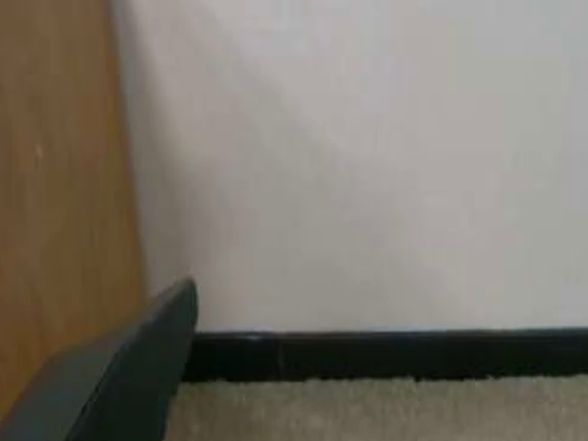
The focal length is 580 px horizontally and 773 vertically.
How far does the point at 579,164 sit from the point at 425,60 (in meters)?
0.198

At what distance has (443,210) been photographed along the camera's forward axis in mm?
657

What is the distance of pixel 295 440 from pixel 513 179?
13.11 inches

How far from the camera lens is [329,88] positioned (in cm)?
63.0

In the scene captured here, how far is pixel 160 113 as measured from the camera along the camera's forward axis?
26.13 inches

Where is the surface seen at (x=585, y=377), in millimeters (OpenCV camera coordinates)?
(369, 150, 693)

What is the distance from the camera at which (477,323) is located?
2.292 ft

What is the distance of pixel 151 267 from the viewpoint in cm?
72.6

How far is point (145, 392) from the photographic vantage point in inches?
4.33

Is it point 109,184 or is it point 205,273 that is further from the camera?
point 205,273

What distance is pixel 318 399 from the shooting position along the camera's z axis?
0.716 metres

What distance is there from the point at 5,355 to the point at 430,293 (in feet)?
1.437

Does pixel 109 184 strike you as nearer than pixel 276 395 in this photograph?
Yes

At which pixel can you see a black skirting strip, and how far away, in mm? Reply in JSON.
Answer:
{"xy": [438, 353], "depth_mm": 710}

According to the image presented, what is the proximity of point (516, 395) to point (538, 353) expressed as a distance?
50 mm

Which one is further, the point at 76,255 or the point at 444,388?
the point at 444,388

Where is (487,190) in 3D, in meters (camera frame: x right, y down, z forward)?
(0.221, -0.026, 0.643)

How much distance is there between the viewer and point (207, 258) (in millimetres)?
714
